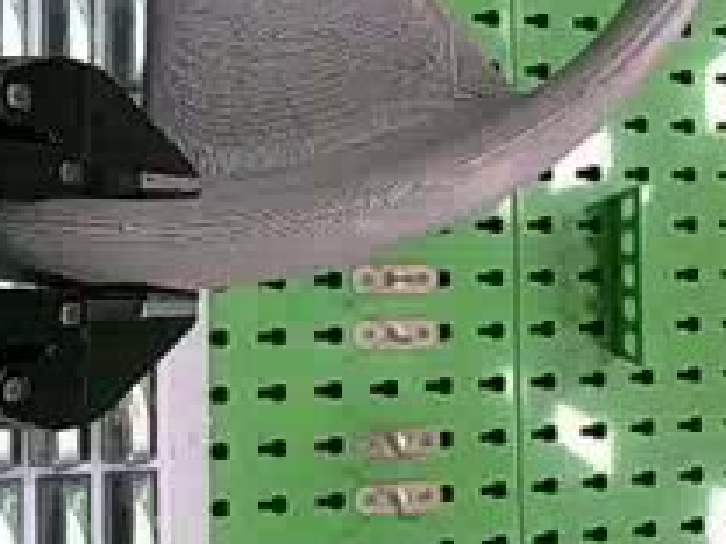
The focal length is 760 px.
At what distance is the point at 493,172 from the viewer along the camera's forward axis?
0.14m

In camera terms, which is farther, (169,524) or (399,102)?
(169,524)

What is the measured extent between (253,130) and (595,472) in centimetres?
64.0

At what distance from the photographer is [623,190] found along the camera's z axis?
70.6cm

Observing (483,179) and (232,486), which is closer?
(483,179)

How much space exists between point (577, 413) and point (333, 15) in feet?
2.03

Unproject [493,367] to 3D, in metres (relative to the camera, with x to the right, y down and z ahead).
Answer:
(0.123, 0.090, 0.703)

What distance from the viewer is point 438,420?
703 millimetres

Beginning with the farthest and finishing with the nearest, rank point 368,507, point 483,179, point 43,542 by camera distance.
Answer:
point 368,507 > point 43,542 > point 483,179

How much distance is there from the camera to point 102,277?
0.448 ft

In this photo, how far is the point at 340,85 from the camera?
0.15m

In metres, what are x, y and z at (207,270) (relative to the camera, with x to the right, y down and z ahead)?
(-0.026, 0.000, 0.136)

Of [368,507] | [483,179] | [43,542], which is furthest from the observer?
[368,507]

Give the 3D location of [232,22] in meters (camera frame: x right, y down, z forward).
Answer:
(-0.025, -0.048, 0.150)

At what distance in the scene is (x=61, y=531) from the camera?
21.45 inches

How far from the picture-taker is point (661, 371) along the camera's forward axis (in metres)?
0.70

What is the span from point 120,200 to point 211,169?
23 mm

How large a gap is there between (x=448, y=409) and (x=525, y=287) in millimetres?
135

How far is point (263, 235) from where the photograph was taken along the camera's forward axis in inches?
5.21

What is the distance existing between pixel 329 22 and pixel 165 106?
1.40 inches

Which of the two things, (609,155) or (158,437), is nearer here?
(158,437)

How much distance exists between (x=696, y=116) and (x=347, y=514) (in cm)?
50.8

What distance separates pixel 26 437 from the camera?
54.6 cm
